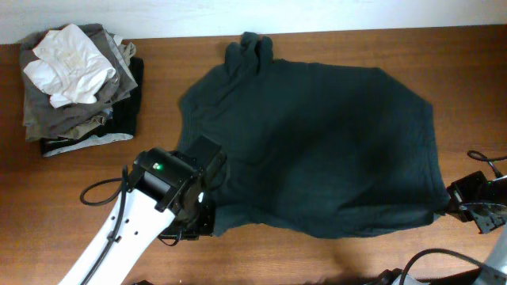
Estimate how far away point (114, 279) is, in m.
0.414
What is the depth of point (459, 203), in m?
0.662
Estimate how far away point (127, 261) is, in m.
0.425
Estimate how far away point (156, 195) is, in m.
0.439
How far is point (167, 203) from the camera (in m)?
0.434
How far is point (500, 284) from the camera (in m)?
0.397
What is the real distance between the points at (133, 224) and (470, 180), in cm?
59.2
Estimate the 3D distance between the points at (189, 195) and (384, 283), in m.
0.470
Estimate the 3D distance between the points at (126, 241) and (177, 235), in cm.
18.2
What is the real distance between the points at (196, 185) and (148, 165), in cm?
6.6
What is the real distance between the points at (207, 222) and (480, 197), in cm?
47.1
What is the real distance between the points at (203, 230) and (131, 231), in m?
0.188
